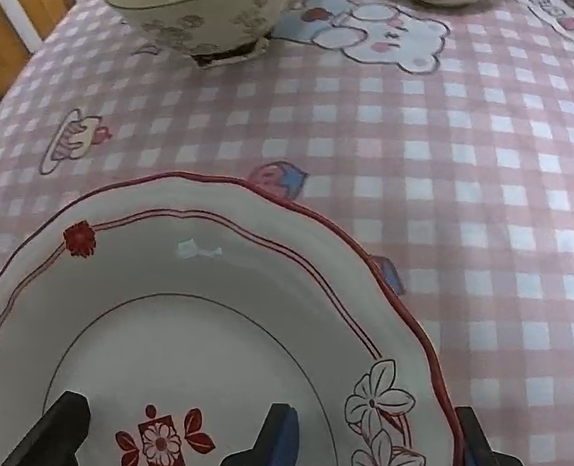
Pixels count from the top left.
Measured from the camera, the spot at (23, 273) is 13.7 centimeters away.
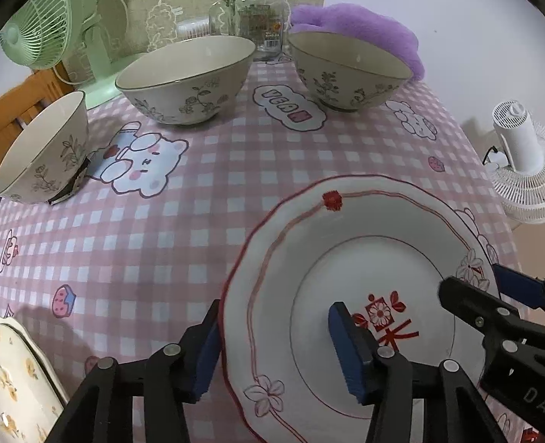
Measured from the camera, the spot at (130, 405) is 5.4 centimeters away.
